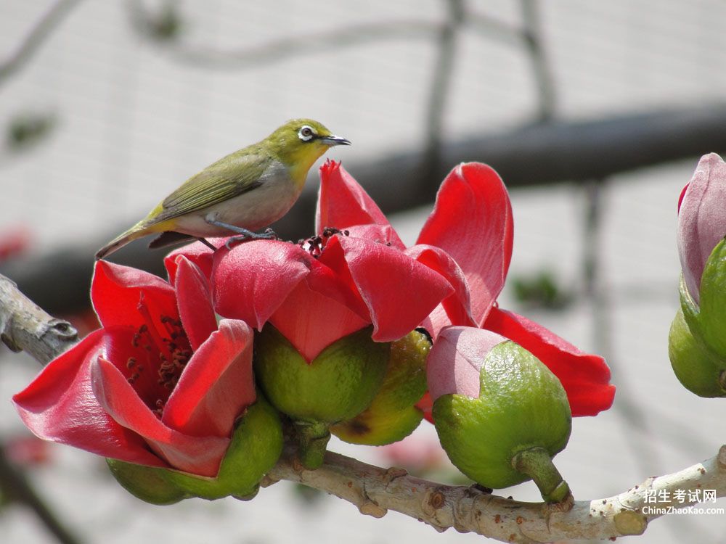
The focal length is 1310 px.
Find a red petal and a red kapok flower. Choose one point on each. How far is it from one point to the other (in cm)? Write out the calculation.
Red petal: pixel (474, 231), depth: about 47.5 cm
Red kapok flower: pixel (472, 270), depth: about 46.7 cm
Gap in the image plane: about 1.4 cm
Depth gap = 47.5 - 46.7 = 0.8 cm
Total distance = sqrt(gap in the image plane^2 + depth gap^2) = sqrt(1.4^2 + 0.8^2) = 1.6 cm
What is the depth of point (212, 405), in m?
0.407
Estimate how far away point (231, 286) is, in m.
0.411
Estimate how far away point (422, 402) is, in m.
0.468
